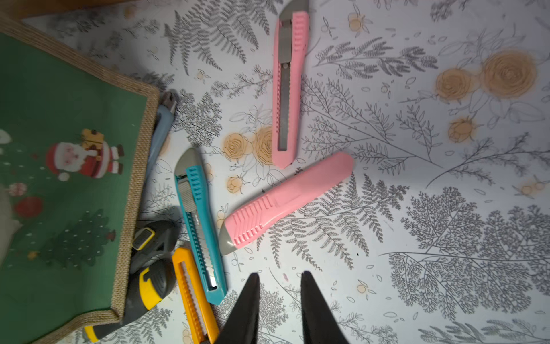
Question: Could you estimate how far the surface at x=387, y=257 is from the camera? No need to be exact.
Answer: ~181 millimetres

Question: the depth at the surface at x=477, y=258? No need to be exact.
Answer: ~167 millimetres

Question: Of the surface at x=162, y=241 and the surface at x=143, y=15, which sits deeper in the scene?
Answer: the surface at x=143, y=15

